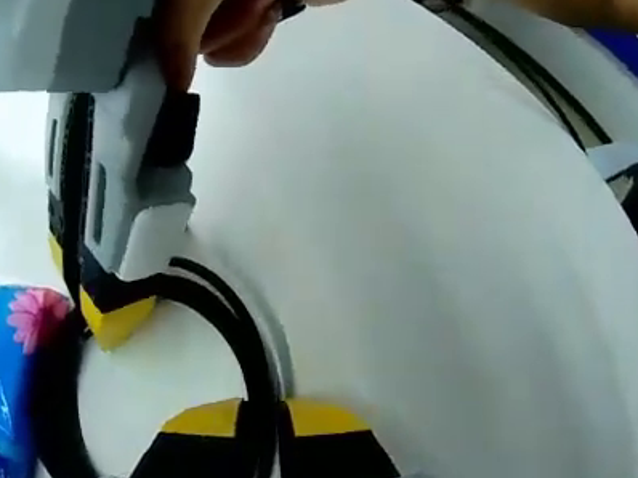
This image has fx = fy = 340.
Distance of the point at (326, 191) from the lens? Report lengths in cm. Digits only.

15.9

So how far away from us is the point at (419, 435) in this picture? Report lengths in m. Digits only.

0.108

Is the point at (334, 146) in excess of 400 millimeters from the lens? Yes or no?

No

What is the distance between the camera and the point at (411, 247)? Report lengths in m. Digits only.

0.138

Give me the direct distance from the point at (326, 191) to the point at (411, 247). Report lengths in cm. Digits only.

4.8

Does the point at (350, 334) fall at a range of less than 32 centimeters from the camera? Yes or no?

Yes

